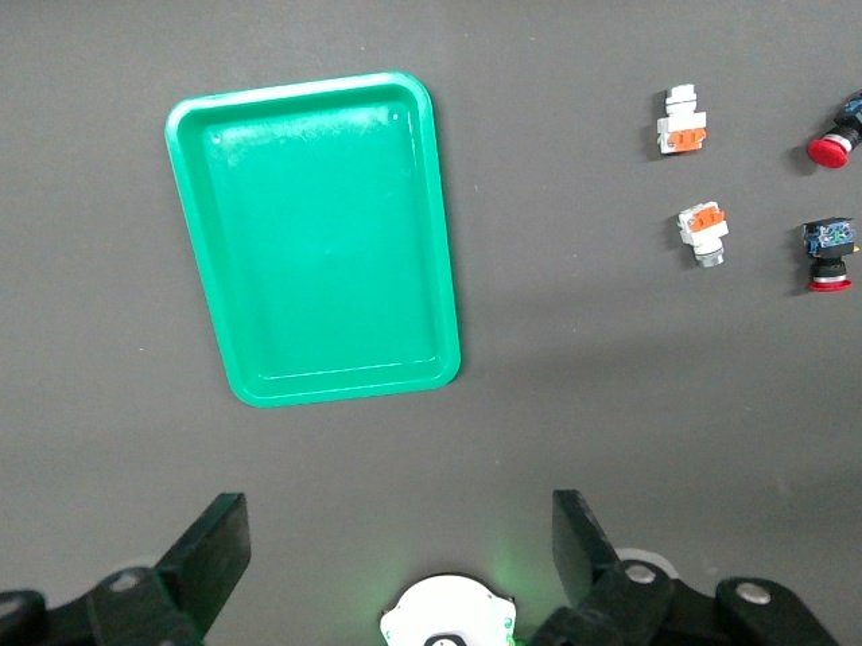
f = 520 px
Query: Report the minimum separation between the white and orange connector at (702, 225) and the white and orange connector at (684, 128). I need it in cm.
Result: about 6 cm
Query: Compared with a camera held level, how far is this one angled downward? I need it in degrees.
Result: about 73°
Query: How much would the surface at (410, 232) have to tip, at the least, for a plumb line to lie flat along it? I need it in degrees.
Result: about 89°
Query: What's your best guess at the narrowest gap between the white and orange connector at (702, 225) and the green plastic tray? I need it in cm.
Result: about 25 cm
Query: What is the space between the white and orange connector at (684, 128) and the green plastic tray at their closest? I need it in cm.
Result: about 23 cm
